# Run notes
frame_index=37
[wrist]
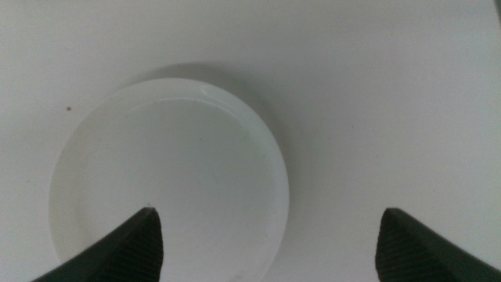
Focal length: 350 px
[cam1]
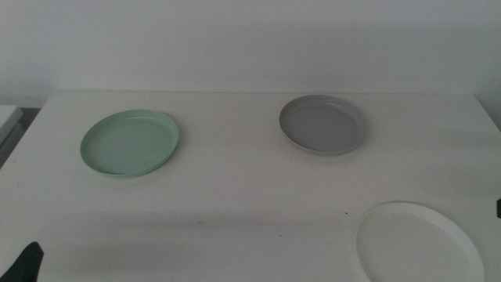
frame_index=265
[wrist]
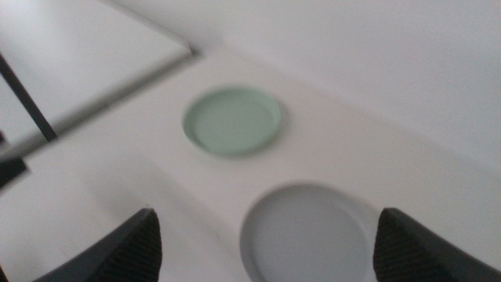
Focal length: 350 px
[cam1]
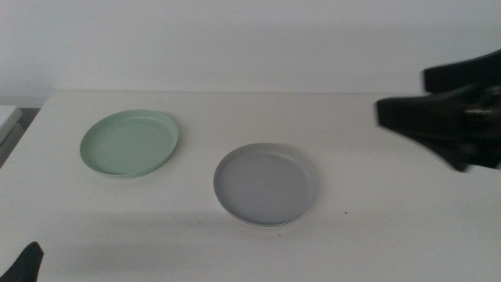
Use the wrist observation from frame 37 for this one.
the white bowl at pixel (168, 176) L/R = left
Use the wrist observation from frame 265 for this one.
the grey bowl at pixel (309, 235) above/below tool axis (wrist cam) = down: 22.1 cm
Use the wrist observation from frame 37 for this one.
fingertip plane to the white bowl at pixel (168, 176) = 16.1 cm
